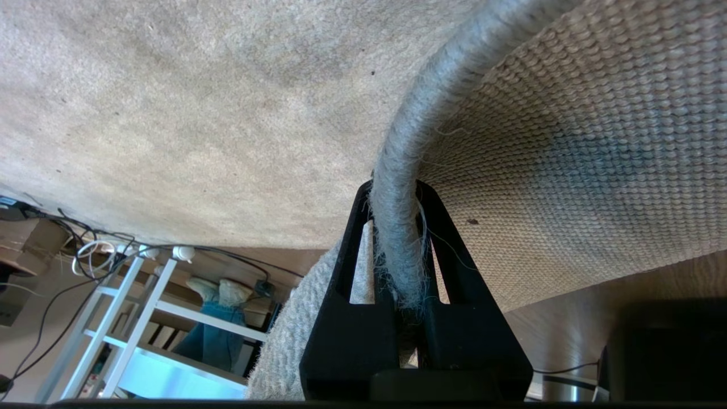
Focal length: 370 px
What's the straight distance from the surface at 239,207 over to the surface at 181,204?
Approximately 14.4 cm.
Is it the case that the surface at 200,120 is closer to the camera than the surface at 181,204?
Yes
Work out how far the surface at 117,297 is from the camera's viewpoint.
Looks like 104.9 cm.
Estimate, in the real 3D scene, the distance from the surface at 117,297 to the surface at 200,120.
That's roughly 95.4 cm.
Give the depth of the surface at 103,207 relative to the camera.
Close to 80.1 cm.
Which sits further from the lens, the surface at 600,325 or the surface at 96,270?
The farther one is the surface at 96,270.
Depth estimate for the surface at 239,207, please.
Looks like 55.0 cm.
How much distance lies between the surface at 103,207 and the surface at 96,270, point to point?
About 52.3 cm, straight-line.
